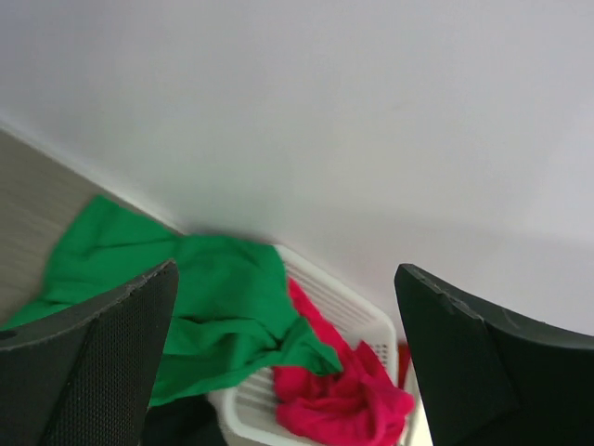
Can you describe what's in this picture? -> Two dark gripper fingers frame a crumpled green cloth and a white basket with red cloth in it, next to a large plain white surface.
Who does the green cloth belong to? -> The photo can't tell me that.
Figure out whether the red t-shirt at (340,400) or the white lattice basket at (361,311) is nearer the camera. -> the red t-shirt
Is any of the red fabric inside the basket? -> Yes, red fabric is lying in the basket.
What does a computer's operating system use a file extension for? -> To recognise the file's type.
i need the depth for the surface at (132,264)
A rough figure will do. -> 47 centimetres
